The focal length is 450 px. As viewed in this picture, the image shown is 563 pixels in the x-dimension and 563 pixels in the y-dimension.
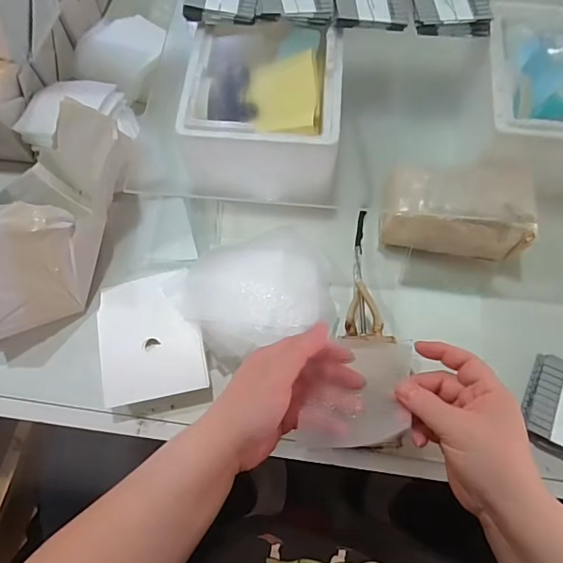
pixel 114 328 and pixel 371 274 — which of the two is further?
pixel 371 274

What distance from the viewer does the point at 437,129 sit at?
610mm

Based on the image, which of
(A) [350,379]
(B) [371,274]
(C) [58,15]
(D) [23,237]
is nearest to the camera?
(A) [350,379]

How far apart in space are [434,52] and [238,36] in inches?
10.03

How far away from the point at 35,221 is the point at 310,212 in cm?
29.4

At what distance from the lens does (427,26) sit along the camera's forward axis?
1.658 feet

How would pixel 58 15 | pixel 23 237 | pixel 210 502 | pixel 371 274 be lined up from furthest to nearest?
pixel 58 15, pixel 371 274, pixel 23 237, pixel 210 502

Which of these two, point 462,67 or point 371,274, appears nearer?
point 371,274

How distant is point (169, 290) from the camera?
45.4cm

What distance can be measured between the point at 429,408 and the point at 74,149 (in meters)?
0.43

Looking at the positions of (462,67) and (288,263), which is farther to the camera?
(462,67)

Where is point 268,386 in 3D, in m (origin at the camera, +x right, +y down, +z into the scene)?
(-0.009, 0.076, 0.323)

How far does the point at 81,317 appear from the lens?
0.49 meters

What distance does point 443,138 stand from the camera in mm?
609

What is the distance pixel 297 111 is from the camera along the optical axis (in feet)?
1.61

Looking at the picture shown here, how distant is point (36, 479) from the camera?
61.8 cm

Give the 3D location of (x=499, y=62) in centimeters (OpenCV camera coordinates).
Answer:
(24.1, -24.2, 49.8)

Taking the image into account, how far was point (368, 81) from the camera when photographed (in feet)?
2.08

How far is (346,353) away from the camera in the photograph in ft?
1.22

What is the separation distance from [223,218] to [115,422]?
0.25 metres

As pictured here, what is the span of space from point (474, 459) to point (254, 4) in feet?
1.65

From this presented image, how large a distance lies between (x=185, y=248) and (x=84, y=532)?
291mm

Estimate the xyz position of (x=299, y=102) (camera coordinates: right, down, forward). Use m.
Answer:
(0.020, -0.197, 0.494)
